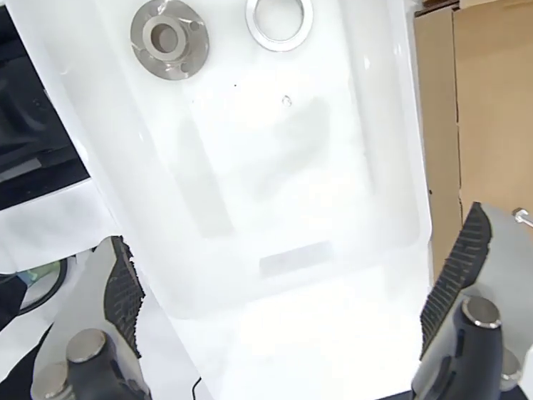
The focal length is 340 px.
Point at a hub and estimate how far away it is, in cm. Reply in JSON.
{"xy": [171, 39], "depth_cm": 24.3}
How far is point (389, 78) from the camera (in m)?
0.286
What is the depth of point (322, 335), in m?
0.395
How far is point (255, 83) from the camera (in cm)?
27.6
